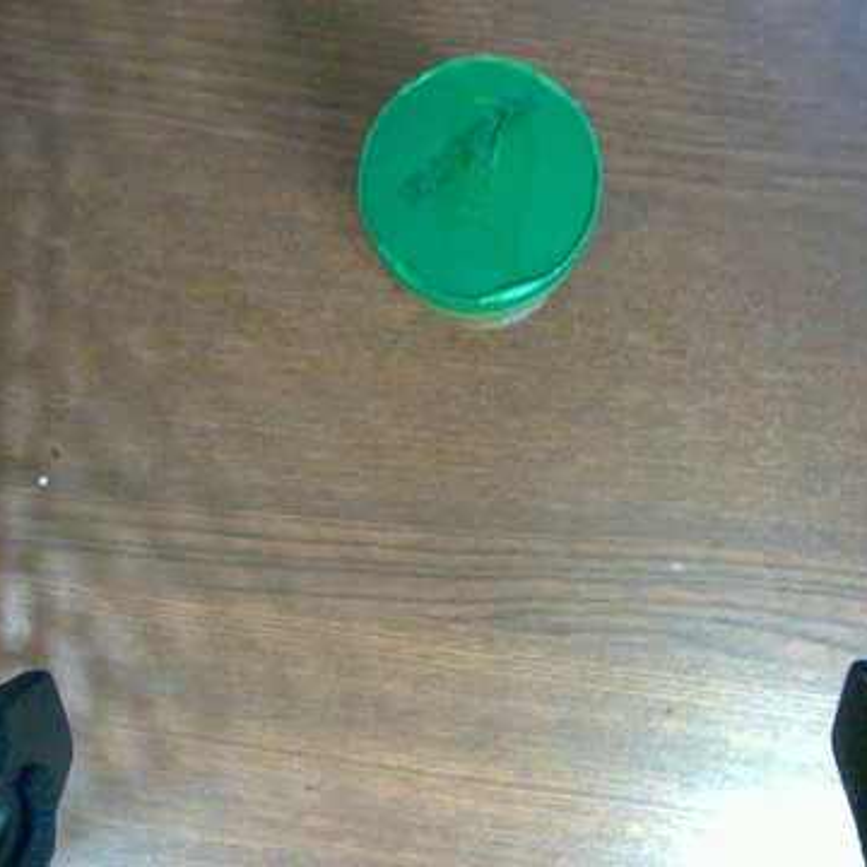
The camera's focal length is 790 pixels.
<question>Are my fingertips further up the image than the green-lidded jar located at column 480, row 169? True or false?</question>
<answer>false</answer>
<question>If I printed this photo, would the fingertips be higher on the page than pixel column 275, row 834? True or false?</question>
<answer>true</answer>
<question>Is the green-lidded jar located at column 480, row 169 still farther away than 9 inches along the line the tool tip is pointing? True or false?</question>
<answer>false</answer>
